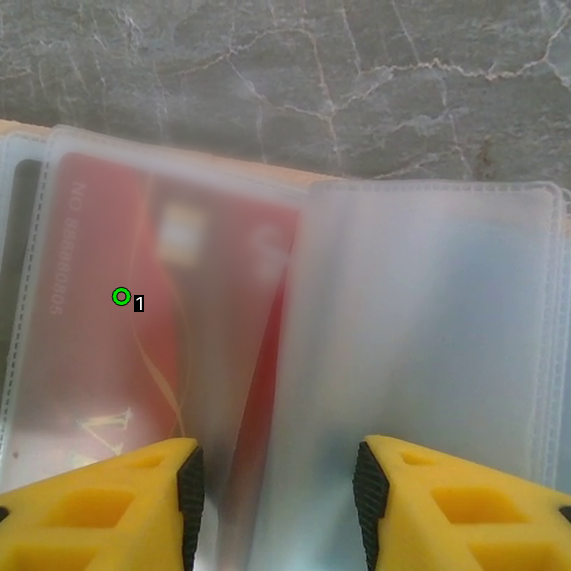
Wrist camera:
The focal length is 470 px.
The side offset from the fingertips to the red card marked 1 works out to 3.2 centimeters to the left.
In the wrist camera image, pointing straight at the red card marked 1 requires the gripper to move up.
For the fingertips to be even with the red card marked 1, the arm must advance 1.3 centimeters.
